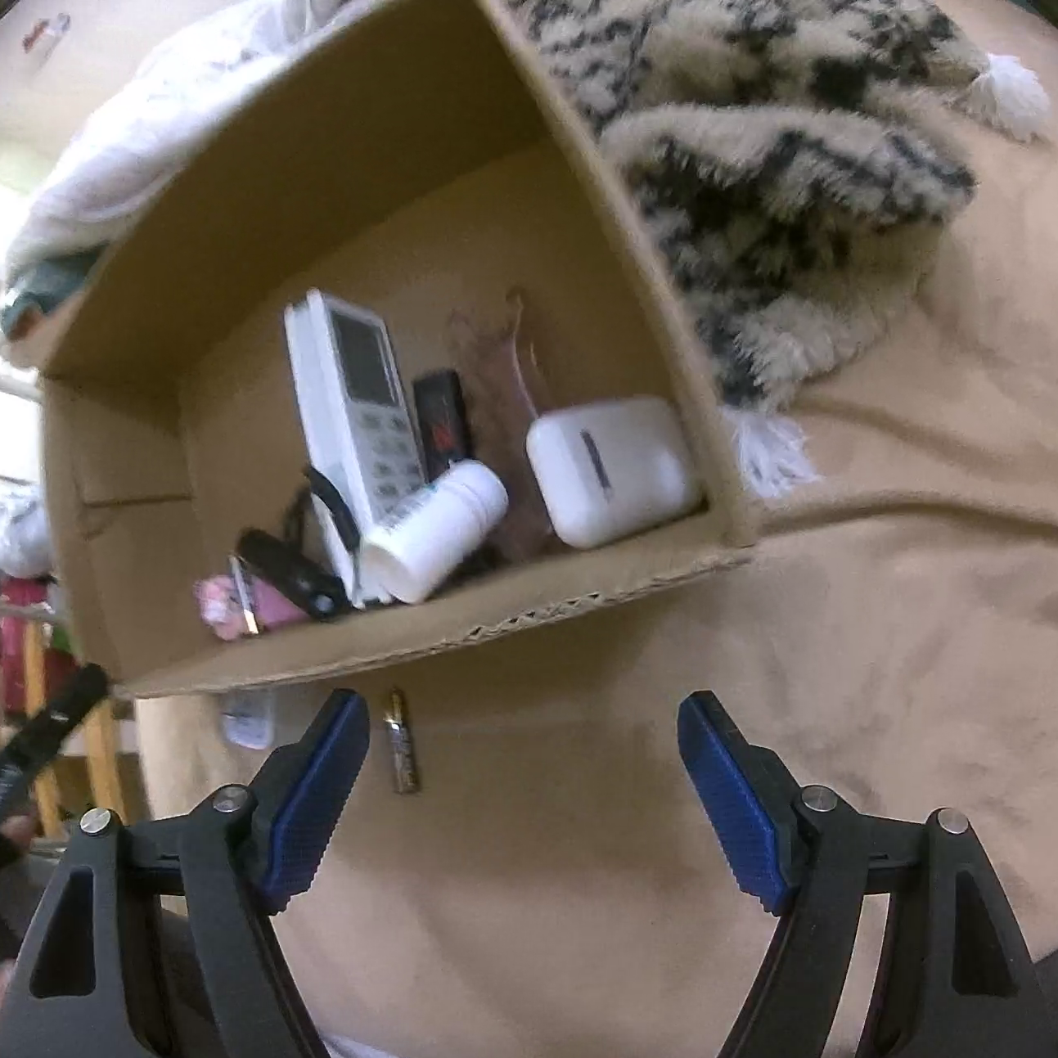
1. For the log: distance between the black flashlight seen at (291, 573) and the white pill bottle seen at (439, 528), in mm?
84 mm
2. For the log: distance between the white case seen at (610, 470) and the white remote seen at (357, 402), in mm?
95 mm
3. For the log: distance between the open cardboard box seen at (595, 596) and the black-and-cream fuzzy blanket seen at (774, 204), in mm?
137 mm
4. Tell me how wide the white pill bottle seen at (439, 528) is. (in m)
0.027 m
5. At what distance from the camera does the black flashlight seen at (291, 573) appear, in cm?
19.6 cm
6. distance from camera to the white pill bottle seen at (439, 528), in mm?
155 mm
